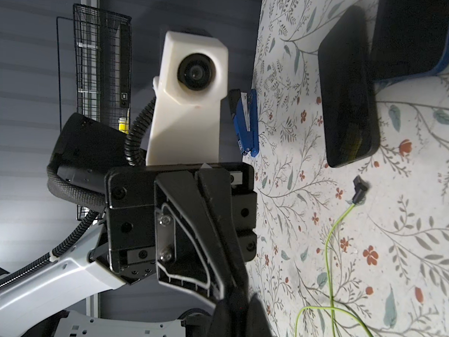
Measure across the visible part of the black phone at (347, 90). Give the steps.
Real span ≈ 14.8 cm
Opposite edges: (341, 16), (354, 160)
Apparent span = √((354 - 341)² + (160 - 16)²) = 145 px
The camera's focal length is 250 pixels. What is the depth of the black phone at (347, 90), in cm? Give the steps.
Distance from the camera = focal length × real span / apparent span = 250 × 14.8 / 145 = 25.5 cm
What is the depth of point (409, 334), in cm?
18.5
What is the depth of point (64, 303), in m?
0.28
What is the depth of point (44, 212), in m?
0.61
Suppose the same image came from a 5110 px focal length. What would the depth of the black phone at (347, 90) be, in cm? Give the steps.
Distance from the camera = focal length × real span / apparent span = 5110 × 14.8 / 145 = 521.6 cm
